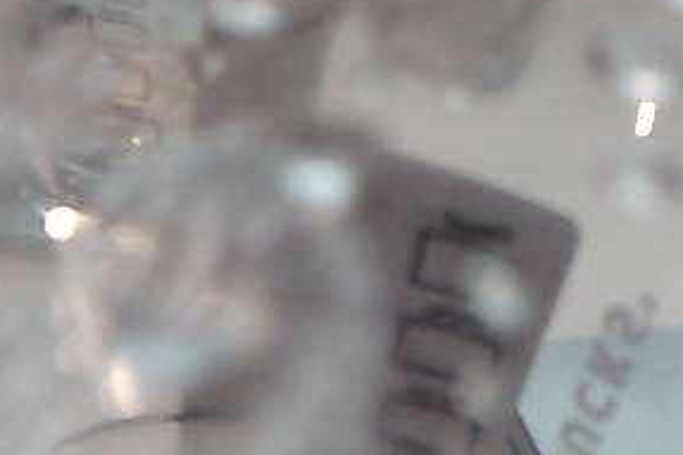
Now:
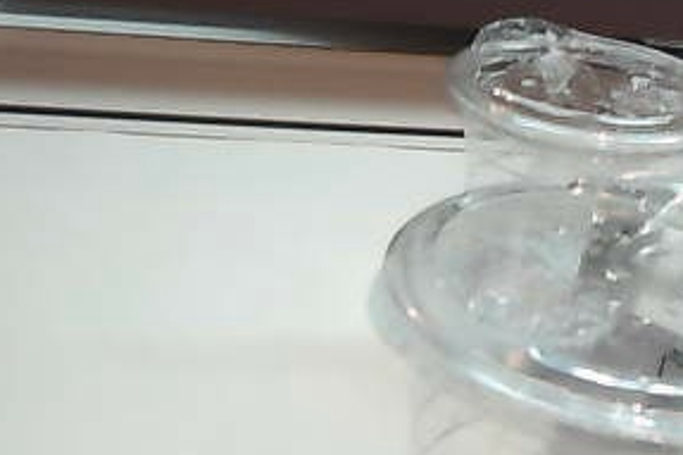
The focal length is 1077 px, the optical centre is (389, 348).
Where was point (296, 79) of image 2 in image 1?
out of view
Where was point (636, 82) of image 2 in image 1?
out of view
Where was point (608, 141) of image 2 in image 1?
out of view
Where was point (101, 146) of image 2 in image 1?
out of view
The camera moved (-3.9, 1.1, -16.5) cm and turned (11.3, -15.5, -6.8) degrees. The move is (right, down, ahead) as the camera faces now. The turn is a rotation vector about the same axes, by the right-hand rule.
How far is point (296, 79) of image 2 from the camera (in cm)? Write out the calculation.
Same point in image 1: out of view, so can't triangulate
Depth ≈ 65.4 cm
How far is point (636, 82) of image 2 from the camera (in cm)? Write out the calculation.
Same point in image 1: out of view, so can't triangulate
Depth ≈ 36.1 cm
